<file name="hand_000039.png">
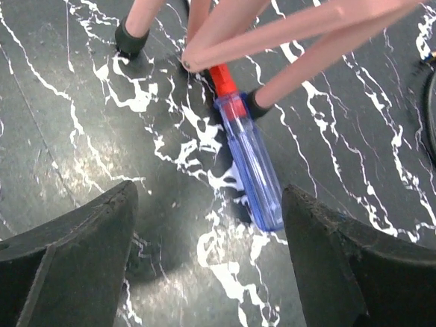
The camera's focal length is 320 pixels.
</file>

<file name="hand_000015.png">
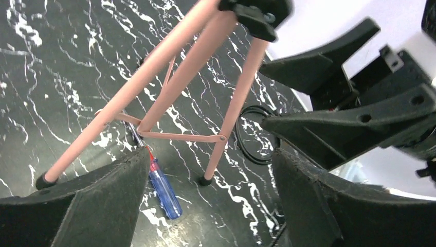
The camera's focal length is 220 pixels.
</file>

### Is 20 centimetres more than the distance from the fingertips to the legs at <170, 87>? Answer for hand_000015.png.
yes

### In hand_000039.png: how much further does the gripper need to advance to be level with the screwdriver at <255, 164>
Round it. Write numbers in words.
five centimetres

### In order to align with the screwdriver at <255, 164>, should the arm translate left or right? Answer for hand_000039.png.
right

